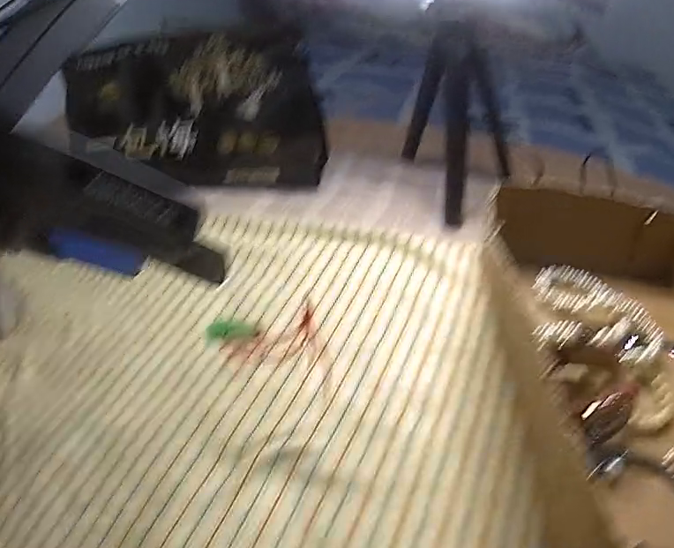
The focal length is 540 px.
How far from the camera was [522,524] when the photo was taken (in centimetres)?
21.5

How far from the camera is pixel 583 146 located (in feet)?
2.198

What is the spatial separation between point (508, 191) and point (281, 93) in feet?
0.670

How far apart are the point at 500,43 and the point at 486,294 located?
93.6 centimetres

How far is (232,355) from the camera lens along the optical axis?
30.2 cm

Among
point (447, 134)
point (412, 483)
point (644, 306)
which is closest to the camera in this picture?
point (412, 483)

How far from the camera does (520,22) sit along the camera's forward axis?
3.404 feet

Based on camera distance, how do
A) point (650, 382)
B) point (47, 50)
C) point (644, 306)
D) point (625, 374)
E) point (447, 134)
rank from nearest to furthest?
1. point (47, 50)
2. point (625, 374)
3. point (650, 382)
4. point (644, 306)
5. point (447, 134)

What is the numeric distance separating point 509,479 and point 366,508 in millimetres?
71

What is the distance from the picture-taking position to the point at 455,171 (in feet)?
1.441

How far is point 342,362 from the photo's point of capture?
299 millimetres

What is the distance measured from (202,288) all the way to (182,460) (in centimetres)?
14.2

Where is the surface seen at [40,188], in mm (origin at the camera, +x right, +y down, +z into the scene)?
(-84, -29, 142)

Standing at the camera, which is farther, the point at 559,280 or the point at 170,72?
the point at 170,72

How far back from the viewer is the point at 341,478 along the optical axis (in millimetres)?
235

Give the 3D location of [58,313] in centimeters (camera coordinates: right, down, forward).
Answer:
(-18.9, 2.1, 33.8)

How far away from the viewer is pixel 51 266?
0.388 m

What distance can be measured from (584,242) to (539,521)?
0.720 ft

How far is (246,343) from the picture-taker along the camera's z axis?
310 mm

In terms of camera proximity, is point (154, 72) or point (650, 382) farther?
point (154, 72)

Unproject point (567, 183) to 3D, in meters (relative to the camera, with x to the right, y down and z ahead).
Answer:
(0.236, -0.104, 0.520)

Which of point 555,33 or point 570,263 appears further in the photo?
point 555,33

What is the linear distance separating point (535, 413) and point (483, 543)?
0.210 ft
